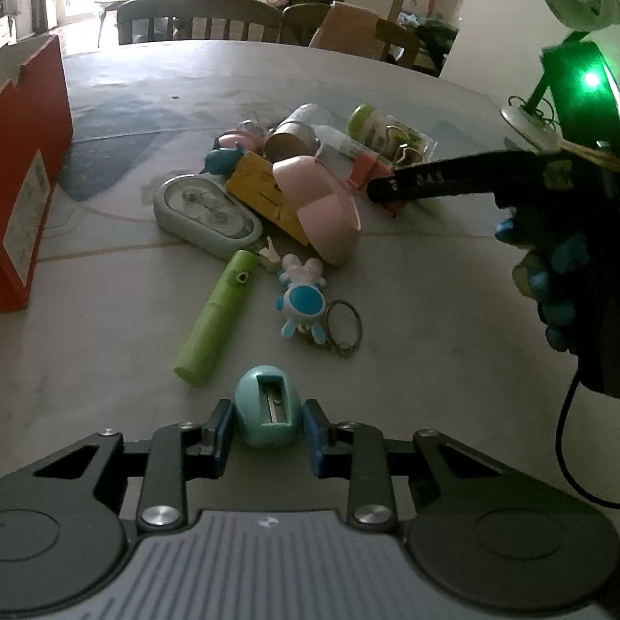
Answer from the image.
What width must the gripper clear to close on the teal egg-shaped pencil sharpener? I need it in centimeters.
2.6 centimetres
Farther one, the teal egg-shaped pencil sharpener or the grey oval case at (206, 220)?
The grey oval case
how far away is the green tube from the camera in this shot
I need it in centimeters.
18.2 centimetres
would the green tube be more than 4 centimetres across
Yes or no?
No
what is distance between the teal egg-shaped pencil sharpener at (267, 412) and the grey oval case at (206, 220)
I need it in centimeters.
13.3 centimetres
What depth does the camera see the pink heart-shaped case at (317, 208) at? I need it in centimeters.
20.2 centimetres
